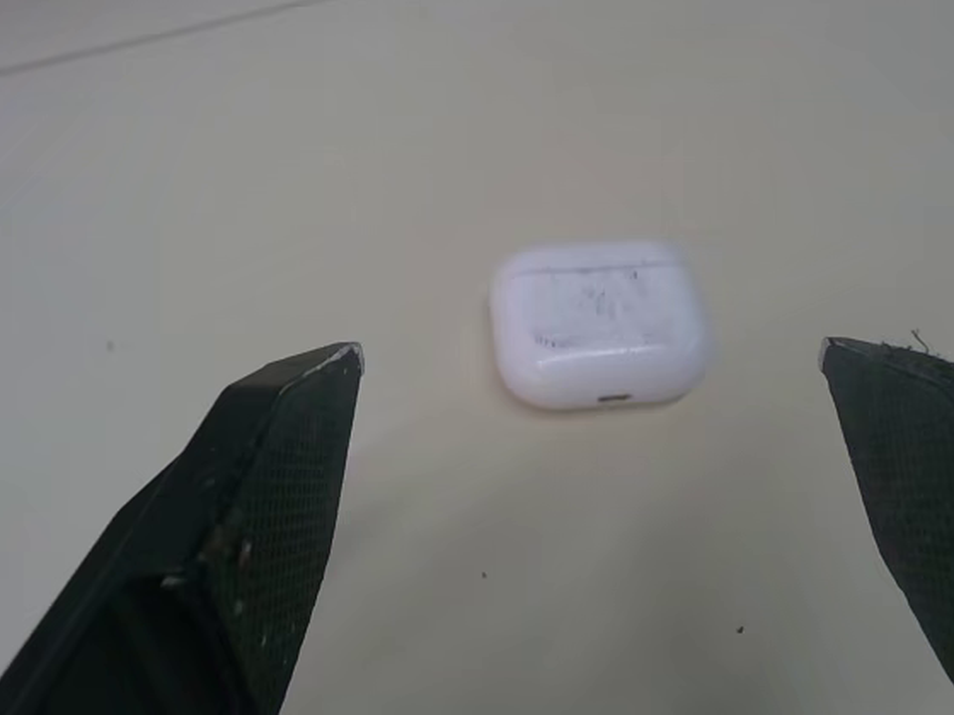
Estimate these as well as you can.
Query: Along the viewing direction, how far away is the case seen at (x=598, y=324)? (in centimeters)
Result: About 15.4cm.
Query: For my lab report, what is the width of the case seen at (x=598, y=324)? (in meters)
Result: About 0.050m, judging by the image.
